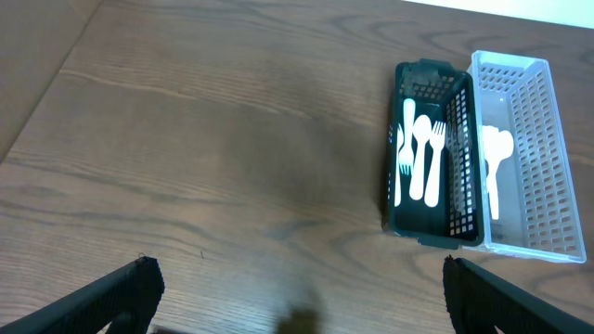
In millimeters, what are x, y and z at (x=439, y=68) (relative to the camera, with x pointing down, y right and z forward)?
(-165, 235, 499)

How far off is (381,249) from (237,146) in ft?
0.98

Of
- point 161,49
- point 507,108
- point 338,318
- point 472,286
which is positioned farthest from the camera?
point 161,49

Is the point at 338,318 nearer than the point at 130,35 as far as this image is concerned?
Yes

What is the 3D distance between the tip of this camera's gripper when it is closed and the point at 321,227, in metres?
0.40

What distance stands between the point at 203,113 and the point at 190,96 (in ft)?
0.16

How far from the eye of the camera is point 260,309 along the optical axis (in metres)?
0.44

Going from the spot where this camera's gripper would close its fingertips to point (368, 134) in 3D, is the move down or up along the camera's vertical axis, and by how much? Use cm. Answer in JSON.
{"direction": "up", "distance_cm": 9.4}

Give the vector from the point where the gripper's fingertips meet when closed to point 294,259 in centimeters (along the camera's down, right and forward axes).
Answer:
(10.9, -0.5, 37.2)

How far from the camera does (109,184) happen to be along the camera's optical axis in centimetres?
50.6

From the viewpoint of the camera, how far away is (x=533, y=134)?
1.660 feet

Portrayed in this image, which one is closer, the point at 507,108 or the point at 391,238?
the point at 391,238

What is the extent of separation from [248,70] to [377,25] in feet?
0.98

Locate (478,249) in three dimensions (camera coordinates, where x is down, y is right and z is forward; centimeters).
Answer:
(11.9, 26.2, 43.6)

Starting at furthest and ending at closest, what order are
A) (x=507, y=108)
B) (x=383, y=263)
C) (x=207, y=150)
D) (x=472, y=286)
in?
(x=507, y=108), (x=207, y=150), (x=383, y=263), (x=472, y=286)

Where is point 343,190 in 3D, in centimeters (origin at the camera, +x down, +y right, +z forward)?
(3.9, 7.6, 51.0)

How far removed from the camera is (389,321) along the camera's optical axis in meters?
0.44

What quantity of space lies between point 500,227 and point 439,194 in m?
0.11

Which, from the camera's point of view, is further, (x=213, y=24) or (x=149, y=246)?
(x=213, y=24)

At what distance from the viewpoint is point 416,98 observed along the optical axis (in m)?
0.57

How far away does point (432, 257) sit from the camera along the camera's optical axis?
0.47 m

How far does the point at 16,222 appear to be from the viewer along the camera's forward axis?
0.48m

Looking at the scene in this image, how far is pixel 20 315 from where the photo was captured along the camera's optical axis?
1.413 ft

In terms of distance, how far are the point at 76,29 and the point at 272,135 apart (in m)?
0.48

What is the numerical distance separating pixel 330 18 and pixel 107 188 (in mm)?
554

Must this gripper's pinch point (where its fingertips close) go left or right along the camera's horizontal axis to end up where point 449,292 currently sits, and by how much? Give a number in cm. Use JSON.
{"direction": "right", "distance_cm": 4.7}

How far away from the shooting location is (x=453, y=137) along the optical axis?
20.23 inches
